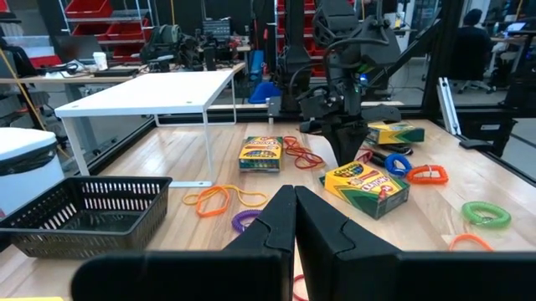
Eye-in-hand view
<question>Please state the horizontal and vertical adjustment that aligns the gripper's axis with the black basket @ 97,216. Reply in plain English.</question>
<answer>The offset is 0.254 m to the left and 0.158 m down.</answer>
